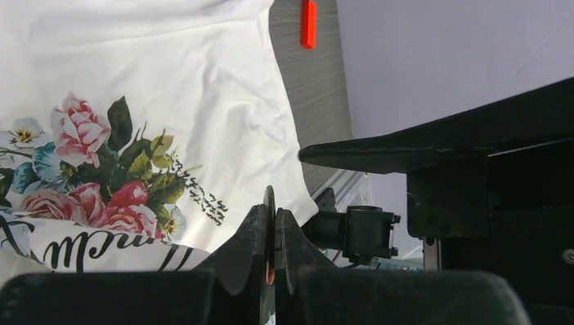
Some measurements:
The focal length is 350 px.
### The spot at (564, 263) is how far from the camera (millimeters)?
It's about 143 millimeters away.

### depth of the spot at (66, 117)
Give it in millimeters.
Estimated at 261 millimeters.

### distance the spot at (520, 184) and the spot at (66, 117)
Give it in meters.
Approximately 0.296 meters.

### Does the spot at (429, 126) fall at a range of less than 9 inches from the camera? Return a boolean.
True

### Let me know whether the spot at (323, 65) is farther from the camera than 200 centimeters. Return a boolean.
False

